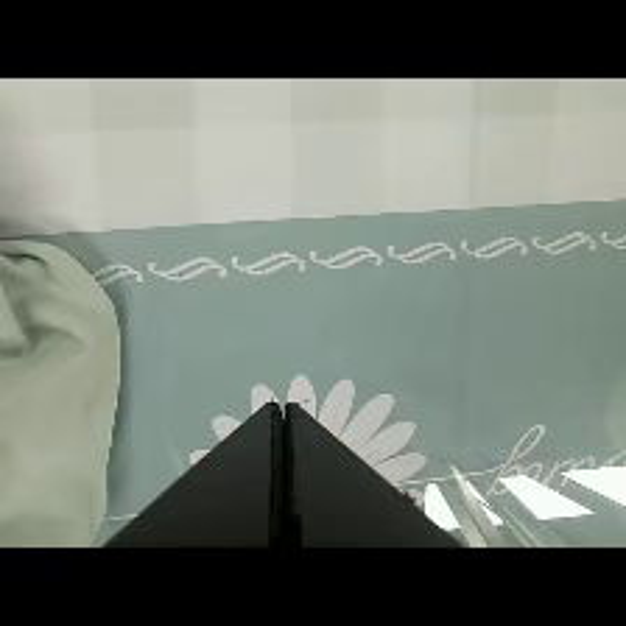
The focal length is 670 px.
* **camera-to-point at x=177, y=470 distance:** 30.5 cm.
* **camera-to-point at x=375, y=113 distance:** 27.7 cm.
* **camera-to-point at x=507, y=269 distance:** 30.8 cm.
* **camera-to-point at x=102, y=510 distance:** 30.0 cm.
* **camera-to-point at x=244, y=303 distance:** 29.0 cm.
* **camera-to-point at x=233, y=107 distance:** 26.6 cm.
* **depth of the point at x=121, y=353:** 28.6 cm.
